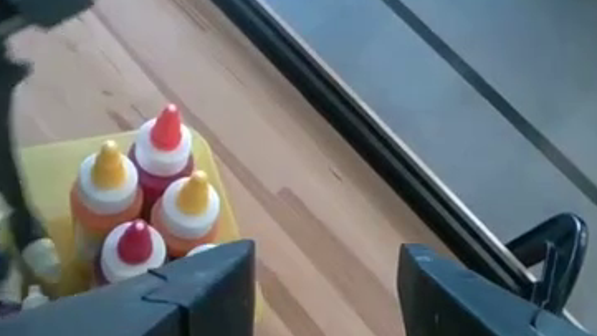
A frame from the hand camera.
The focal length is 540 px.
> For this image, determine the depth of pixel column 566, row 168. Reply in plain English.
1.802 m, roughly.
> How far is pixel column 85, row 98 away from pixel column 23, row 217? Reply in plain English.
0.146 m or so.
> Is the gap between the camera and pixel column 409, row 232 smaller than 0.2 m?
no
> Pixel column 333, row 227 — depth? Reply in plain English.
The camera is 0.393 m from pixel column 333, row 227.
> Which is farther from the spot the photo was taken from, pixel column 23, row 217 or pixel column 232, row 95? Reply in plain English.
pixel column 232, row 95
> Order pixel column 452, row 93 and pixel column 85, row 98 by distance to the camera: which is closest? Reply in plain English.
Pretty sure it's pixel column 85, row 98.
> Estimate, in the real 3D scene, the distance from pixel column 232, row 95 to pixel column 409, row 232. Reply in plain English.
That's roughly 0.174 m.
